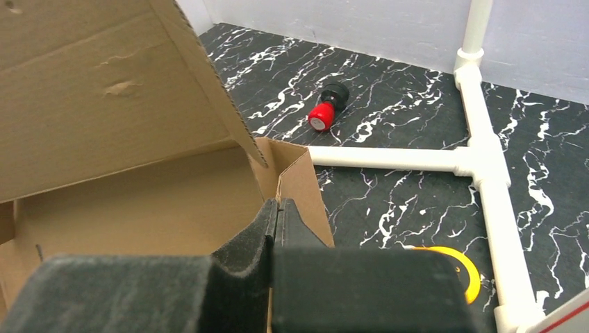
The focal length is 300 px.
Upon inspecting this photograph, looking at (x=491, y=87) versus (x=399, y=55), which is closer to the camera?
(x=491, y=87)

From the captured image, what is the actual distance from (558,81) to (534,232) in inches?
9.22

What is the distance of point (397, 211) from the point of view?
0.343m

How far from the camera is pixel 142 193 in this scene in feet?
0.673

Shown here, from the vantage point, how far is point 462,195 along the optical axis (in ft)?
1.112

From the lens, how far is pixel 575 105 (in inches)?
15.29

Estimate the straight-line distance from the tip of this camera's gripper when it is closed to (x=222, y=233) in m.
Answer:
0.071

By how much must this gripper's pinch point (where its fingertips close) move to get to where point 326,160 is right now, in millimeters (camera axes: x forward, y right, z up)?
(237, 48, 29)

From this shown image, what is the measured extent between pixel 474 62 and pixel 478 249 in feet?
0.898

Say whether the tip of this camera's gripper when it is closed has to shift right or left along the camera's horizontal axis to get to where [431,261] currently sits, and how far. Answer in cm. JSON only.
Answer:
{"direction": "right", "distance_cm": 2.3}

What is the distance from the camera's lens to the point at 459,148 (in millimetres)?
349

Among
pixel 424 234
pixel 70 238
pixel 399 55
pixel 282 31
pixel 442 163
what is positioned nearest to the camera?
pixel 70 238

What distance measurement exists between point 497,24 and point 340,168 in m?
0.287

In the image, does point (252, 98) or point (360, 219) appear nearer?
point (360, 219)

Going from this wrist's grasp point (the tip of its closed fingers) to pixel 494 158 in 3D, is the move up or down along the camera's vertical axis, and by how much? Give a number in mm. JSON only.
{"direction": "up", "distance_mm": 30}

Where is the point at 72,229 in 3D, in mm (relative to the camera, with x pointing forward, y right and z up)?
(206, -154, -42)

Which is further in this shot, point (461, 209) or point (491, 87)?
point (491, 87)

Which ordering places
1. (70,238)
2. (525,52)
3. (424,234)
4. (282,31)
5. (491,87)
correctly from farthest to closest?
1. (282,31)
2. (491,87)
3. (525,52)
4. (424,234)
5. (70,238)

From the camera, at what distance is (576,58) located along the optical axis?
36.9 centimetres

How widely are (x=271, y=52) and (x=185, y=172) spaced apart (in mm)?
511

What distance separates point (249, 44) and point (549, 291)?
2.206ft

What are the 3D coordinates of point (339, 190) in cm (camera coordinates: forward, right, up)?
(37.8, 5.5, -2.6)

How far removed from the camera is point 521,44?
0.398 m

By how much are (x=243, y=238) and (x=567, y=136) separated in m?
0.443

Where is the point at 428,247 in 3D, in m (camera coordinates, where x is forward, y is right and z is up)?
(0.310, 0.138, -0.080)

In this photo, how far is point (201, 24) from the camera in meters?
0.827

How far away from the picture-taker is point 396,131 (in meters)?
0.423
